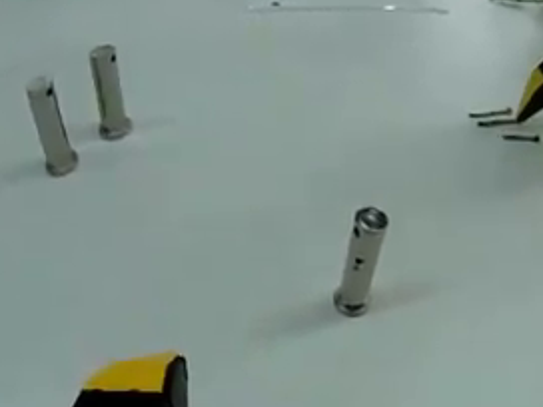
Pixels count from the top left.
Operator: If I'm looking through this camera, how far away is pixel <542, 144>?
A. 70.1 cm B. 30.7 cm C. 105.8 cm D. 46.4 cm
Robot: B
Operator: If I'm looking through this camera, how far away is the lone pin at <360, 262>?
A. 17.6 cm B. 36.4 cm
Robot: A
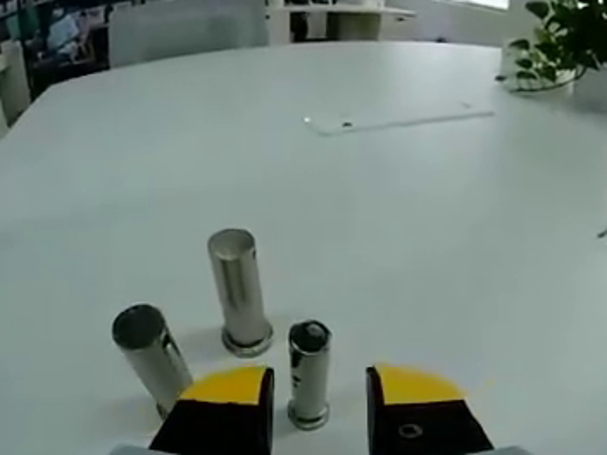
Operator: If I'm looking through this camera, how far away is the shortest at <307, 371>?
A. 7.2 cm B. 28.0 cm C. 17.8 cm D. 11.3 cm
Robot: D
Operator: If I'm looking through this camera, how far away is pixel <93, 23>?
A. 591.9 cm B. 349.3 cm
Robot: B
